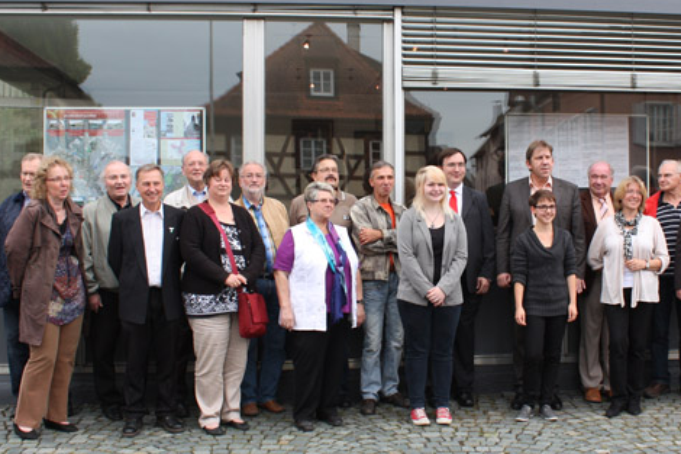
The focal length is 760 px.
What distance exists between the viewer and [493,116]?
6.72 meters

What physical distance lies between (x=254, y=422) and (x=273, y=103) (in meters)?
2.66

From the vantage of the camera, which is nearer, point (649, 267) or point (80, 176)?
point (649, 267)

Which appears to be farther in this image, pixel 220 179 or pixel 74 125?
pixel 74 125

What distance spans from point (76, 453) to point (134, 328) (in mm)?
874

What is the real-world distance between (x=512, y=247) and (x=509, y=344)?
114cm

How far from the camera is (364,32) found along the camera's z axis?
6580mm

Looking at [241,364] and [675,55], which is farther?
[675,55]

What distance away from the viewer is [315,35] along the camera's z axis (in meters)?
6.58

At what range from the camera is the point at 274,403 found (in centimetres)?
584

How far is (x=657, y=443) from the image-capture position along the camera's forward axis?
4.79 metres

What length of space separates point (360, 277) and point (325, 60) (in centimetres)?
205

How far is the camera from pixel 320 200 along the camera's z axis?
5.40 m

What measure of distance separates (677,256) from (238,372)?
3.48m

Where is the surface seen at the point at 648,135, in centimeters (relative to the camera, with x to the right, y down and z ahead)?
(288, -86, 680)

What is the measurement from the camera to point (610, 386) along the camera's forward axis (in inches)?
228

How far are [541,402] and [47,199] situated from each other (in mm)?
3831

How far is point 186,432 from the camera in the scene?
5.36 metres

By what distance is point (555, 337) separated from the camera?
215 inches

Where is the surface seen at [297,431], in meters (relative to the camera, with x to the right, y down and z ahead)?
(-0.29, 1.41, 5.30)

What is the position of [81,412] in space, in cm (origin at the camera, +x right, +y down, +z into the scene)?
(-195, 141, 602)
